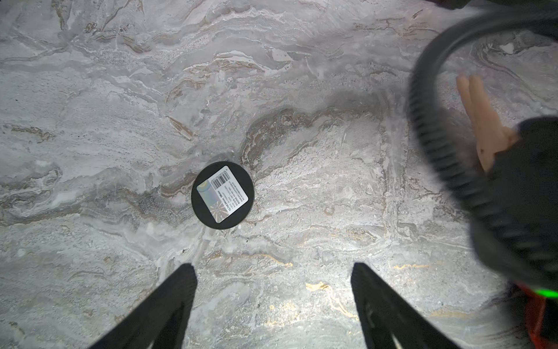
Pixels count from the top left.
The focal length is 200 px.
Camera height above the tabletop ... 27.4 centimetres
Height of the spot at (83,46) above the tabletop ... 0.0 centimetres
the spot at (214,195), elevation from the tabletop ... 2.0 centimetres
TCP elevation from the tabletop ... 17.1 centimetres
